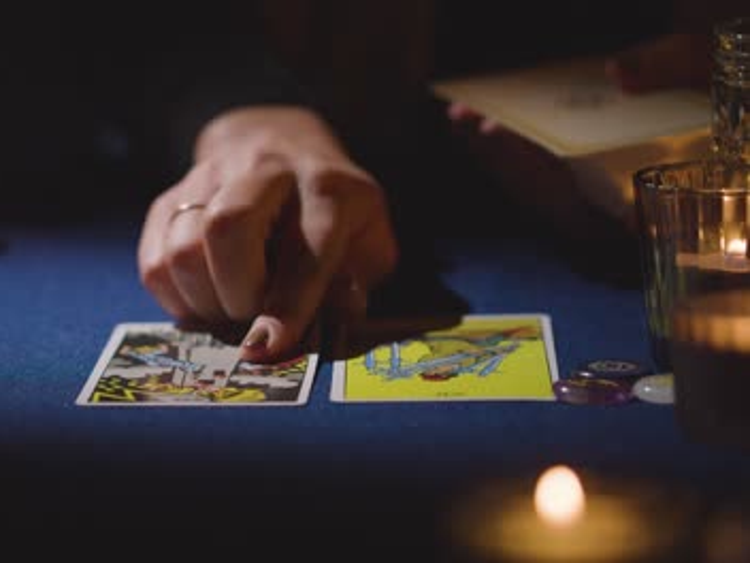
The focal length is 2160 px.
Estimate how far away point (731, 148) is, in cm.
70.3
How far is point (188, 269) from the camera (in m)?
0.73
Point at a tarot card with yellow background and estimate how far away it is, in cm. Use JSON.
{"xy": [457, 363], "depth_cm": 69.5}
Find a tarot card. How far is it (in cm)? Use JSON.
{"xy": [190, 372], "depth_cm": 69.8}
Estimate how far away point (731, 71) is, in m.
0.70
